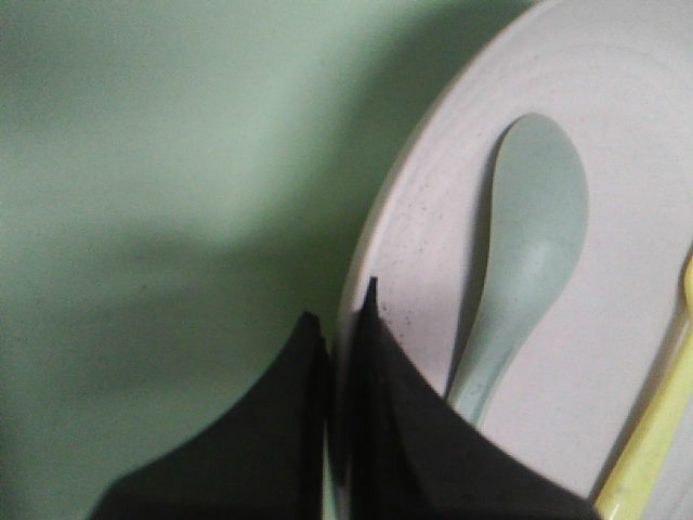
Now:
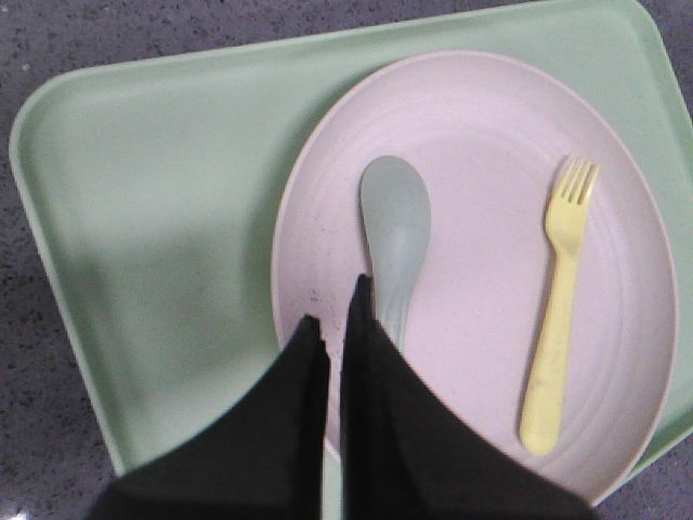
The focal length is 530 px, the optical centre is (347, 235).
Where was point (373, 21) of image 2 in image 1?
out of view
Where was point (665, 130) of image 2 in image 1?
out of view
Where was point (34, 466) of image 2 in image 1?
out of view
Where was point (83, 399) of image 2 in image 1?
out of view
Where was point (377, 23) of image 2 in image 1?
out of view
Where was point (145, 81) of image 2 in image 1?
out of view
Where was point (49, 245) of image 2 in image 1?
out of view
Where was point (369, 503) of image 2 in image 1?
on the gripper
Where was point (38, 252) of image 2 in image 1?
out of view
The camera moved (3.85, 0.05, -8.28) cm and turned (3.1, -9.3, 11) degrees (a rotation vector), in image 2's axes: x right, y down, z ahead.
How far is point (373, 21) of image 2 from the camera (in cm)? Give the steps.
In image 1: out of view, so can't triangulate
Depth by eye ≈ 27.7 cm
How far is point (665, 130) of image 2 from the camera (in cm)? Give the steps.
In image 1: out of view, so can't triangulate
Depth by eye ≈ 35.7 cm
